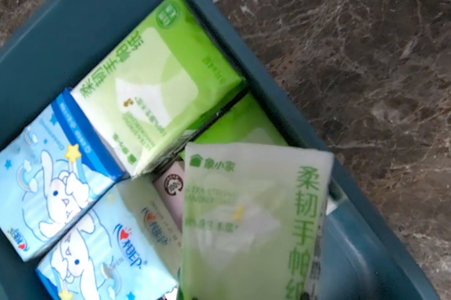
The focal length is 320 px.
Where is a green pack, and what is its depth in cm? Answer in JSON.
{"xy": [164, 82], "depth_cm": 14.7}
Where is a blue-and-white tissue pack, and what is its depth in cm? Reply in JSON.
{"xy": [40, 183], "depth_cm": 16.2}
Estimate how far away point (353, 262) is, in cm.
18.2
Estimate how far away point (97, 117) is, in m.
0.15
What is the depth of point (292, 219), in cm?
8.6
